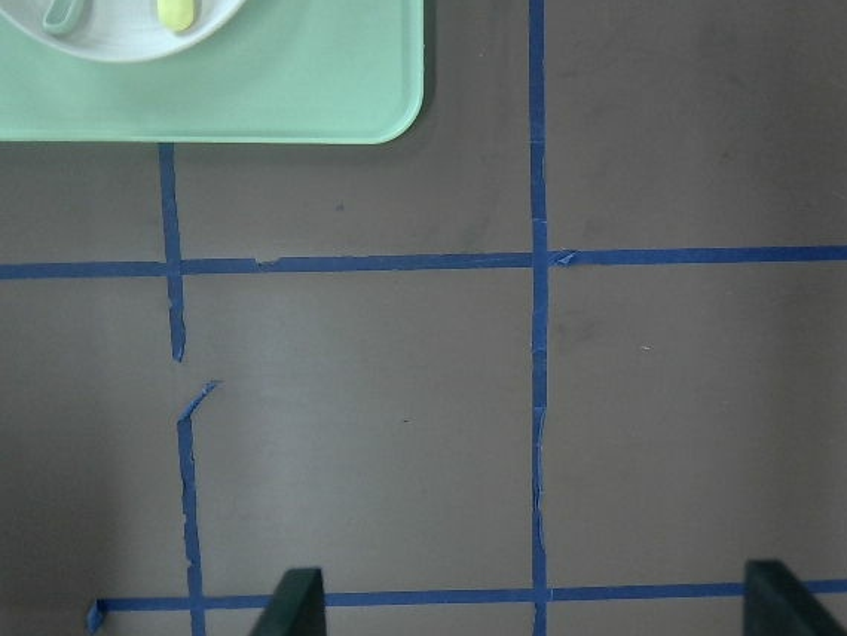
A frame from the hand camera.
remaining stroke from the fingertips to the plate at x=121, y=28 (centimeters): 30
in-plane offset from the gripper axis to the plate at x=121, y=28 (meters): left: 0.24; up: 0.22
